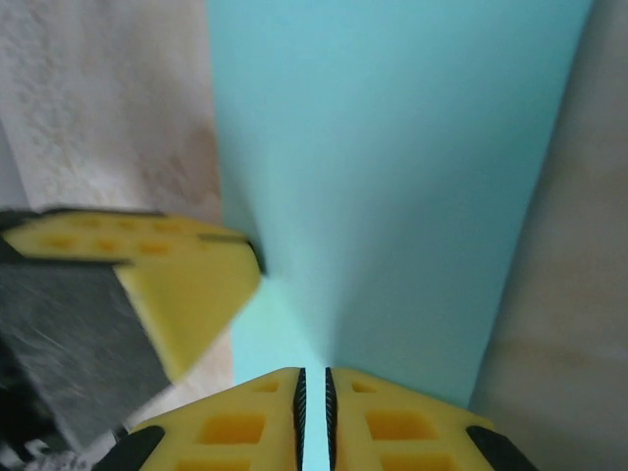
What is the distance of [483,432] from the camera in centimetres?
6.1

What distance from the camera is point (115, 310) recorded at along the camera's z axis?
0.092 meters

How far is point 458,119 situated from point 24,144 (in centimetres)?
49.7

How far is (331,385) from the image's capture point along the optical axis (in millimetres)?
82

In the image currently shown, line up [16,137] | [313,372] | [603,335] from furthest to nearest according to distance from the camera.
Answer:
[16,137], [313,372], [603,335]

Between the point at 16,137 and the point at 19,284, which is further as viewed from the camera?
the point at 16,137

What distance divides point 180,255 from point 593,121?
0.300ft

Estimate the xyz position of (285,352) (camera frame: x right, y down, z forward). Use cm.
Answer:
(-0.9, 3.7, 12.6)

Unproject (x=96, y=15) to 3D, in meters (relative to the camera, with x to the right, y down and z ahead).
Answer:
(-0.095, -0.098, 0.167)

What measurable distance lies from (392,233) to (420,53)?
0.034m

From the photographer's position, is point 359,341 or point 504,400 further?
point 359,341

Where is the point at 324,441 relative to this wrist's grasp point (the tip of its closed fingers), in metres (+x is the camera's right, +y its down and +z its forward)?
(0.003, 0.028, 0.027)

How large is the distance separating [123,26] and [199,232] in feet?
0.313

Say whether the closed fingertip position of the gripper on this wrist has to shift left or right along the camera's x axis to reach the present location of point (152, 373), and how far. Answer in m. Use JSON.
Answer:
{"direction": "left", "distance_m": 0.043}

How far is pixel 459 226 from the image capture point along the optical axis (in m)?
0.070

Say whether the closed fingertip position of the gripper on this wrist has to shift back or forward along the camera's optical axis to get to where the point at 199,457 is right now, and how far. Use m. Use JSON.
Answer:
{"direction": "back", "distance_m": 0.037}

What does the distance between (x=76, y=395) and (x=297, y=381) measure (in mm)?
60

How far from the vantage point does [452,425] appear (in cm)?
6.3

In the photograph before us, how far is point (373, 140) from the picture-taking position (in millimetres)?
78

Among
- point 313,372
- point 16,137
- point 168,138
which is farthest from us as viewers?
point 16,137

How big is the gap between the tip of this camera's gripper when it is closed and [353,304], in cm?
2.1

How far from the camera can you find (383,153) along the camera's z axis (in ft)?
0.254

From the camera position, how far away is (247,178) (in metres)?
0.115

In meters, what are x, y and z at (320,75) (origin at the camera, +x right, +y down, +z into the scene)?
(0.001, -0.036, 0.084)

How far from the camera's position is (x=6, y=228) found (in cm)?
10.4
